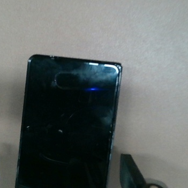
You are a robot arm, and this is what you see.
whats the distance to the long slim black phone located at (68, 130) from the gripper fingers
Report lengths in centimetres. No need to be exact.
4 cm
